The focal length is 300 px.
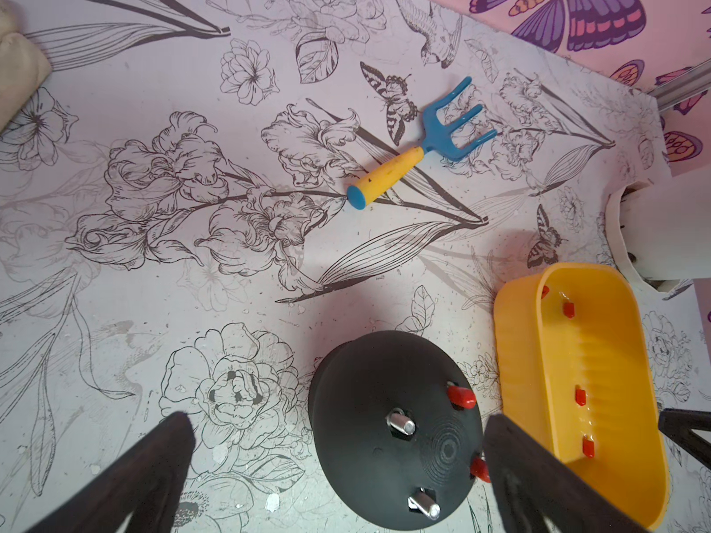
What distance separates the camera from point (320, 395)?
0.206m

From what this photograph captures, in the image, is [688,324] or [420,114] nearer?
[420,114]

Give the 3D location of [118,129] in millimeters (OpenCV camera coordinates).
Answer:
(-192, -104, 230)

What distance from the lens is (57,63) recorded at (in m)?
0.219

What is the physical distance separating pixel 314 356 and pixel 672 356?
0.574 metres

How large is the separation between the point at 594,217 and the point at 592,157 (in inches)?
3.80

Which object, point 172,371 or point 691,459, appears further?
point 691,459

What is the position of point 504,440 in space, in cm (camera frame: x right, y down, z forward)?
(4.3, 4.8, 9.1)

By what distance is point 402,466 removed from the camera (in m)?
0.167

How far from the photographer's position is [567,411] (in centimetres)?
38.0

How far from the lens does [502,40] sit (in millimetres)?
451

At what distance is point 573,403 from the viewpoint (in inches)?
15.27

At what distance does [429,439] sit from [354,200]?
20.1 centimetres

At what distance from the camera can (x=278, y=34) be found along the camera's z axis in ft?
0.988

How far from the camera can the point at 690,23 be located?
49.9cm

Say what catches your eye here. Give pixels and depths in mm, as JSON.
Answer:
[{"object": "black dome", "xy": [388, 460], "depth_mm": 168}]

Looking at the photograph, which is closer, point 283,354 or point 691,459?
point 283,354

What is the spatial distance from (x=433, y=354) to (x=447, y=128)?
0.911 feet
